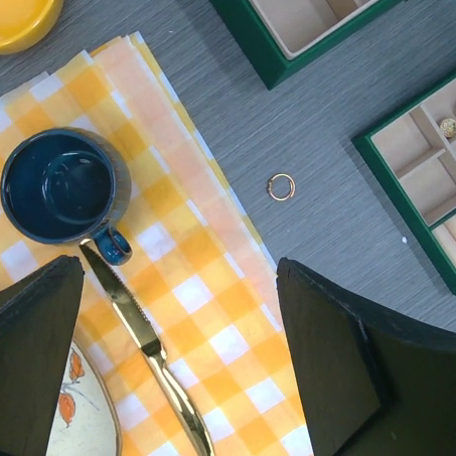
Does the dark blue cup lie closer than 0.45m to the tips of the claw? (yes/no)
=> yes
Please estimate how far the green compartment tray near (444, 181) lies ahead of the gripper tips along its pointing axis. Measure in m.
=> around 0.137m
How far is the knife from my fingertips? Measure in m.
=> around 0.186m
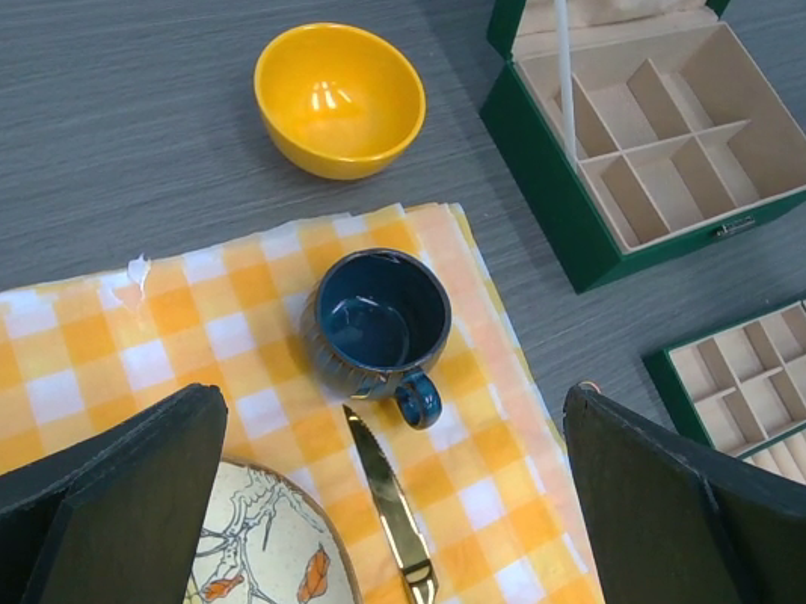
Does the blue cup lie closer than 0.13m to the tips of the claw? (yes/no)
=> no
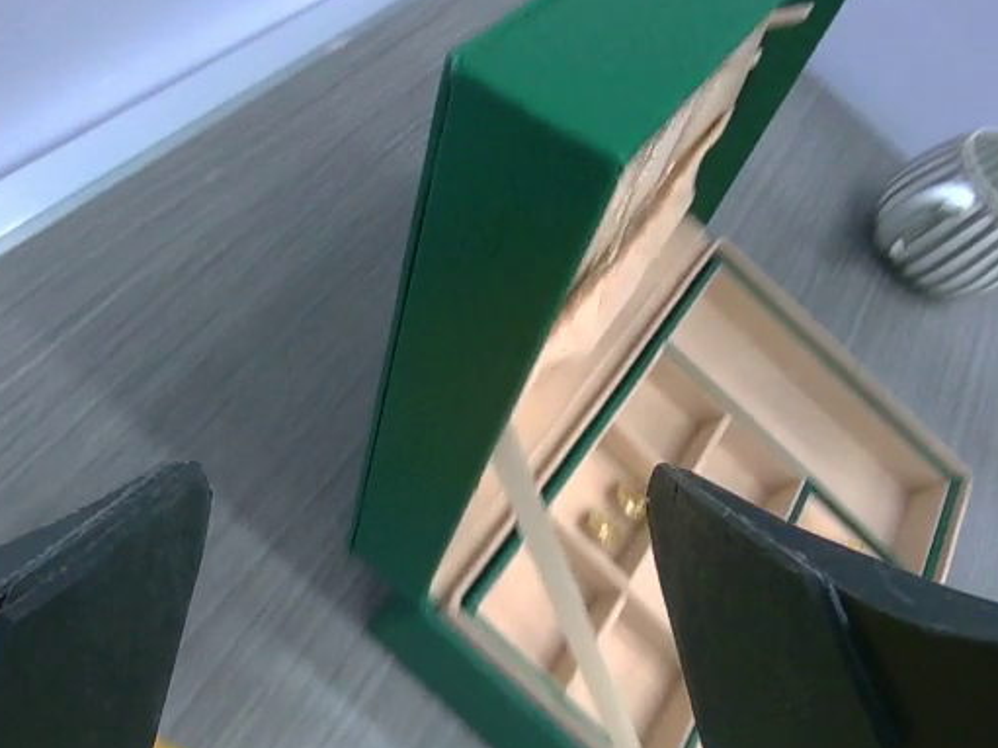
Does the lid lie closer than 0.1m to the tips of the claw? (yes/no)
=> yes
